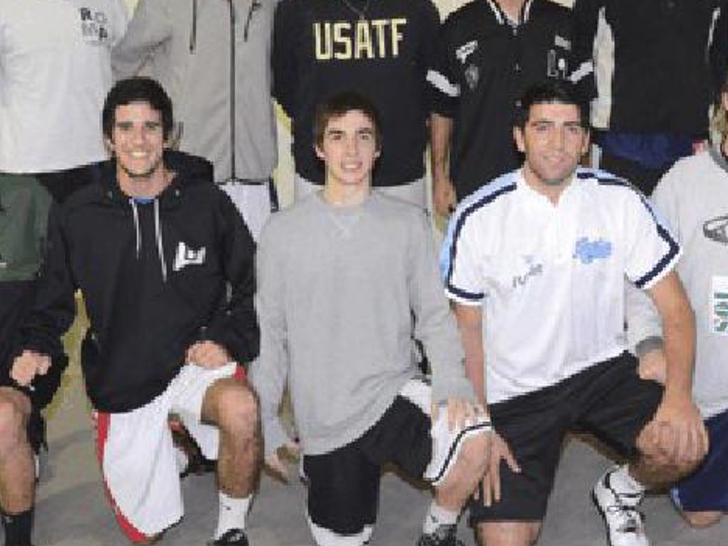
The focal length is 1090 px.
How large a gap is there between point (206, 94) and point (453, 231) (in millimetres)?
1393

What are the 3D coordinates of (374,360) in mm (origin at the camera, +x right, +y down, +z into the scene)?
(30, 248, 3128)

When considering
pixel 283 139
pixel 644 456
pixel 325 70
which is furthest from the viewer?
pixel 283 139

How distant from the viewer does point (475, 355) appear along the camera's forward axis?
3.16m

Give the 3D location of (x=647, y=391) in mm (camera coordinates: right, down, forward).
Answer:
(814, 339, 3107)

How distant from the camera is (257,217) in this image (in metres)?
4.32

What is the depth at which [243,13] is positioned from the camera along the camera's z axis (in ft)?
13.5

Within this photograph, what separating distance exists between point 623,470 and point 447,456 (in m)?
0.65

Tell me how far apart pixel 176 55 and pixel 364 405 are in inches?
67.3

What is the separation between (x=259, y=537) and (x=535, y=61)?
195 centimetres

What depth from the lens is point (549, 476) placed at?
315 centimetres

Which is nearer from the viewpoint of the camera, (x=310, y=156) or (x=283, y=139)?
(x=310, y=156)

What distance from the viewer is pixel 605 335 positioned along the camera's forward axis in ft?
10.6

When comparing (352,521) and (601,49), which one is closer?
(352,521)

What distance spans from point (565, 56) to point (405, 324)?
4.77 feet

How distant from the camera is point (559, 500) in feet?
11.8

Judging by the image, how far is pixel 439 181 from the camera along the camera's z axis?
14.0ft

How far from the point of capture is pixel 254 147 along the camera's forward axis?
4.20m

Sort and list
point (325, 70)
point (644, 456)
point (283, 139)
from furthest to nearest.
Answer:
point (283, 139) → point (325, 70) → point (644, 456)

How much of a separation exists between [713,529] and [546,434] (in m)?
0.65

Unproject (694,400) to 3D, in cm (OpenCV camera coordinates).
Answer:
(96, 37, 314)

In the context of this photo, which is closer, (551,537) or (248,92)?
(551,537)

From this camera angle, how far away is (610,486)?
3314 mm
